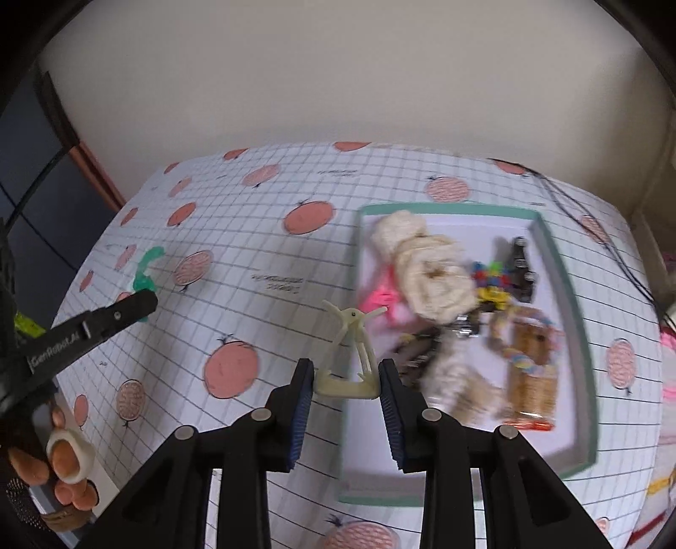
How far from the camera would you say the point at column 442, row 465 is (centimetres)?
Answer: 5.3 centimetres
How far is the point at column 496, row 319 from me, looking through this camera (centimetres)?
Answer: 20.9 centimetres
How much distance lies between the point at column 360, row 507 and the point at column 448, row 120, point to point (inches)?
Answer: 21.3 inches
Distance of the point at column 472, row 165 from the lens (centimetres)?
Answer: 36.1 centimetres
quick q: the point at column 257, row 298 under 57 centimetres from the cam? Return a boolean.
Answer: true
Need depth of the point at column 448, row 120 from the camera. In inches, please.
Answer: 13.8 inches
